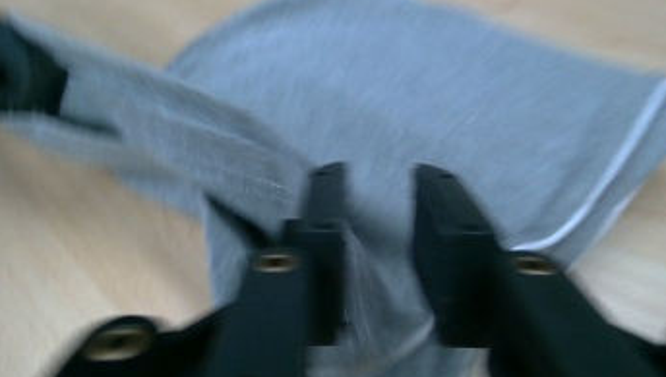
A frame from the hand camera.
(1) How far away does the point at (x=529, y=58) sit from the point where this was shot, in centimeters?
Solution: 19.4 cm.
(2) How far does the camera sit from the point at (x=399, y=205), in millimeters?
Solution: 162 mm.
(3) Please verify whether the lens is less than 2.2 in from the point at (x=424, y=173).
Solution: No.
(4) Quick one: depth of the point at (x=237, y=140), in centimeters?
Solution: 18.0 cm.
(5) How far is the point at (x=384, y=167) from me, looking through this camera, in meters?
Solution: 0.171 m.
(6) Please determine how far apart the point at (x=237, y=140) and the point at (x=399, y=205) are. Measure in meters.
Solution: 0.074 m.
